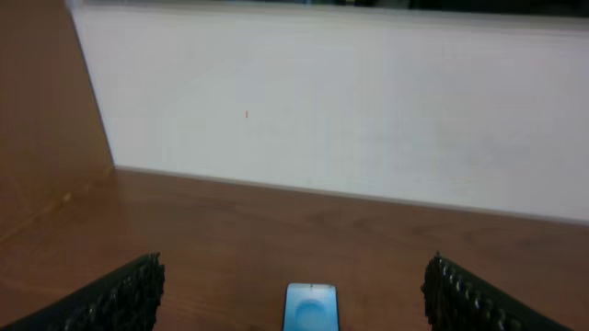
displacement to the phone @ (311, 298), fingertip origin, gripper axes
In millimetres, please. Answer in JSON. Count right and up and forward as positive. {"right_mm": 22, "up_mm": -287, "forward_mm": 230}
